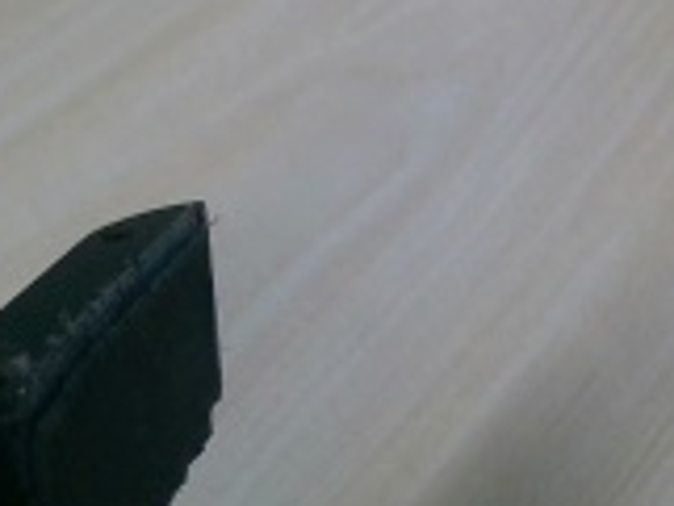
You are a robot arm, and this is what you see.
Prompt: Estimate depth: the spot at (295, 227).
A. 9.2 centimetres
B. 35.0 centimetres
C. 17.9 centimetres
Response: C.

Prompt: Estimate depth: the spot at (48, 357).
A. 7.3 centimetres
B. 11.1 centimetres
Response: A.

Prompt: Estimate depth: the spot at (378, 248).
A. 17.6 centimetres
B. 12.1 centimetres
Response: A.

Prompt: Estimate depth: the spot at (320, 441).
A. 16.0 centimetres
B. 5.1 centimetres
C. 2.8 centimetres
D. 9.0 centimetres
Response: A.

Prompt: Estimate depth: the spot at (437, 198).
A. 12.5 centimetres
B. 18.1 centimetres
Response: B.

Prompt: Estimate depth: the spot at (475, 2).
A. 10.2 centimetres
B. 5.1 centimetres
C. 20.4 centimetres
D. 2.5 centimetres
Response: C.

